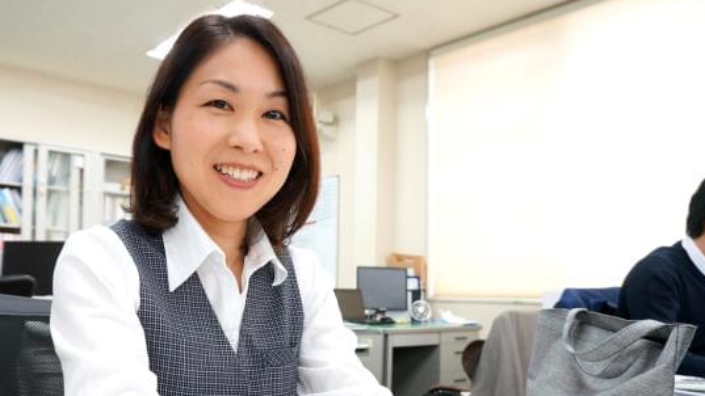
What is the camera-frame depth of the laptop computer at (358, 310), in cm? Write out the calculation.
Edges: (335, 289), (394, 321)
Physical size parallel to the image plane: about 43.9 cm
Size in pixels = sqrt((394 - 335)^2 + (321 - 289)^2) = 67 px
Focal length: about 620 px
Distance from the camera = focal length * physical size / size in pixels = 620 * 43.9 / 67 = 406.2 cm
